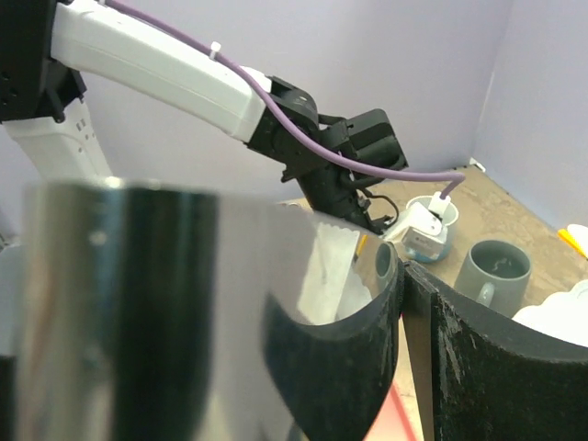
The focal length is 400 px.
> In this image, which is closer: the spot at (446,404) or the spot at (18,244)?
the spot at (446,404)
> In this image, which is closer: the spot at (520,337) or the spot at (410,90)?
the spot at (520,337)
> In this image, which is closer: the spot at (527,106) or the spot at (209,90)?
the spot at (209,90)
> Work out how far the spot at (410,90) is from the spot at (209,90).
59.0 centimeters
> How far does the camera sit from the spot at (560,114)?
70.8 centimeters
